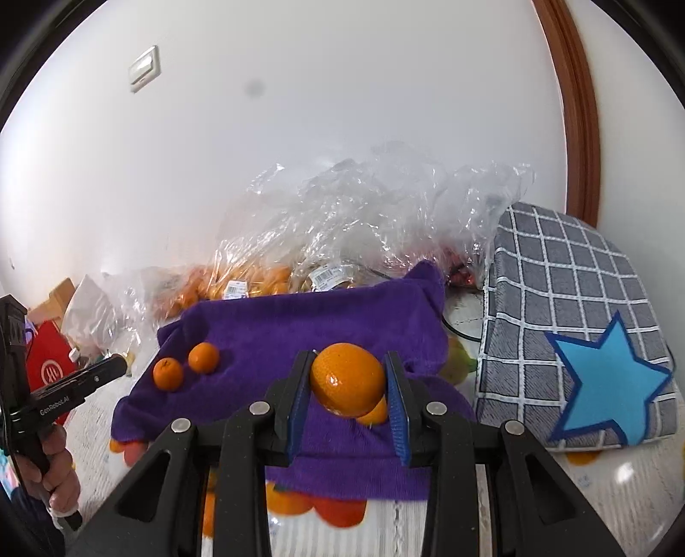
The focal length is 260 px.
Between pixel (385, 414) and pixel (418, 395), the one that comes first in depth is pixel (418, 395).
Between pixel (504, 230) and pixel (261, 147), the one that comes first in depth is pixel (504, 230).
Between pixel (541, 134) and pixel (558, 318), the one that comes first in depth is pixel (558, 318).
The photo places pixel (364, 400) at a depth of 9 cm.
